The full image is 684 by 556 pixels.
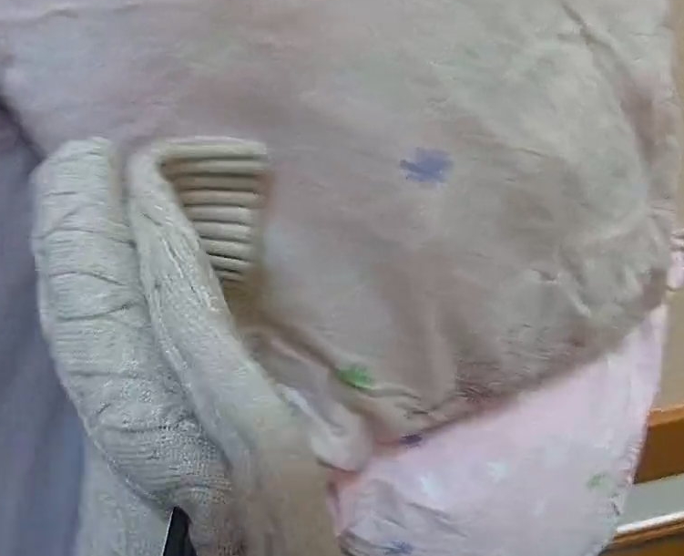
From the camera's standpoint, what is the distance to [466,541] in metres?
0.449

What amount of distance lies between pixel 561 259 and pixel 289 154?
0.175 metres

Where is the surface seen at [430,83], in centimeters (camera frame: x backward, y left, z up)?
(-20.2, -3.5, 7.4)

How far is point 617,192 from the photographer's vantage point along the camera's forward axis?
0.287 metres

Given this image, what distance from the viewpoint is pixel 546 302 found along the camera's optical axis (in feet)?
1.047

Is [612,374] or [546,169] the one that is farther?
[612,374]

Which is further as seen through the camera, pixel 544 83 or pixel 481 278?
pixel 481 278

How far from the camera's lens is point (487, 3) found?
0.637ft

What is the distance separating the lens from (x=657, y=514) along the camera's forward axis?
841 millimetres

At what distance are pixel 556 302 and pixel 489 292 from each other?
0.061m

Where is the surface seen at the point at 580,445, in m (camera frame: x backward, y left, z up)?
(-0.458, -0.220, -0.138)

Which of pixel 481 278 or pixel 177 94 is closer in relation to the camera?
pixel 177 94

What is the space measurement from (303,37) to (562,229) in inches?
6.91

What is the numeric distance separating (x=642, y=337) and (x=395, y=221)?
0.379m

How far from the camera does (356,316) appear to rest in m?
0.262

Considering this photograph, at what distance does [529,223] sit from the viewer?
0.888 feet

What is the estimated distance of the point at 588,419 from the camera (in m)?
0.460
